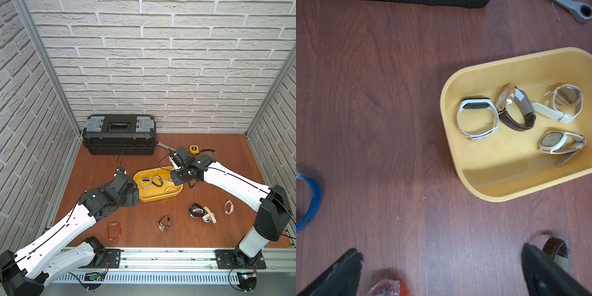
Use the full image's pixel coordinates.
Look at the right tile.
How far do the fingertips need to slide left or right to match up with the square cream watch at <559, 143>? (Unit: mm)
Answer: The sideways correction needed to align the end effector with the square cream watch at <559, 143> is 172 mm to the right.
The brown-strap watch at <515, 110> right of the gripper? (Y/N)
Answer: Y.
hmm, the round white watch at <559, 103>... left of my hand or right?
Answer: To bring the tool in line with the round white watch at <559, 103>, nudge it right.
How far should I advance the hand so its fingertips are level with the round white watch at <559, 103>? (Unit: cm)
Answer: Along the tool axis, the round white watch at <559, 103> sits beyond the tool tip by 23.7 cm.
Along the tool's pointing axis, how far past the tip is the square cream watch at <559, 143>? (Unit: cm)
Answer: The square cream watch at <559, 143> lies ahead of the gripper tips, along the gripper axis, by 17.0 cm.
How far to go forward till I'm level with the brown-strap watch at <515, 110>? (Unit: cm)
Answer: To be level with the brown-strap watch at <515, 110>, the gripper must still advance 22.6 cm.
